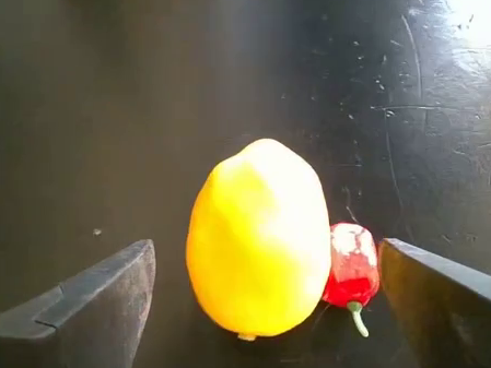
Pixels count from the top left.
Suppose the lemon and the red pepper at (351, 265) swapped positions. From the camera's view, which side of the lemon would the red pepper at (351, 265) sit on, left or right?

Left

A gripper sweeps horizontally across the image from the right edge to the left edge. Which does it pass first, the red pepper at (351, 265) or the lemon?

The red pepper

